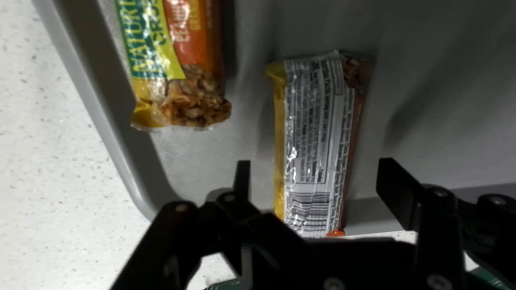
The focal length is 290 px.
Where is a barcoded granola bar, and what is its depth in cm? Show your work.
Pixel: (313, 139)
Edges: (275, 147), (355, 142)
Span in pixels = √((355 - 275)² + (147 - 142)²) = 80 px
True span ≈ 4.3 cm
Distance from the camera = focal length · true span / span in pixels = 290 · 4.3 / 80 = 15.6 cm
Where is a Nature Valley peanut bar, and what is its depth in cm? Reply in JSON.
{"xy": [173, 52], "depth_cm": 12.6}
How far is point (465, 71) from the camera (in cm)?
16.1
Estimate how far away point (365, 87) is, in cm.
16.5
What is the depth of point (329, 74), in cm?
14.1
